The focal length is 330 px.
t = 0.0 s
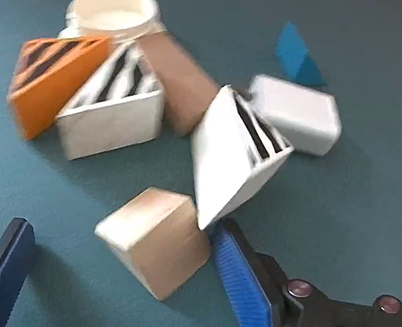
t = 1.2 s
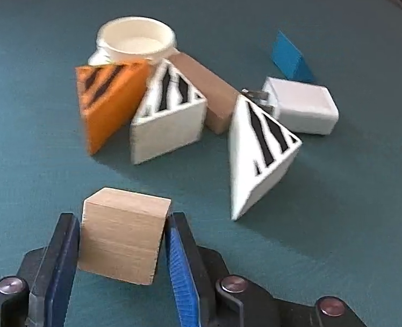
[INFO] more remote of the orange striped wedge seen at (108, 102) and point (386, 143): point (386, 143)
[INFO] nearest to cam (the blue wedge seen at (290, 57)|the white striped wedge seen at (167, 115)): white striped wedge
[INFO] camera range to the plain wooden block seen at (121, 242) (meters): 0.117
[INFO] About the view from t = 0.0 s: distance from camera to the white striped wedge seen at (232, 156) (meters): 0.117
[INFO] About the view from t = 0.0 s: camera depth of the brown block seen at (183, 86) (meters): 0.158
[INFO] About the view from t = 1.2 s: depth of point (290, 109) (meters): 0.187
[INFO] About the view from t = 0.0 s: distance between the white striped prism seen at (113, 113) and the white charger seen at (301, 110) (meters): 0.087
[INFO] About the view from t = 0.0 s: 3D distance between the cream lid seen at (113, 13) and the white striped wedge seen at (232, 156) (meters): 0.122
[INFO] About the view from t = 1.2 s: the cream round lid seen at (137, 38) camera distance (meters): 0.214
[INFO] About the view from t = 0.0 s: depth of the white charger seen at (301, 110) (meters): 0.154
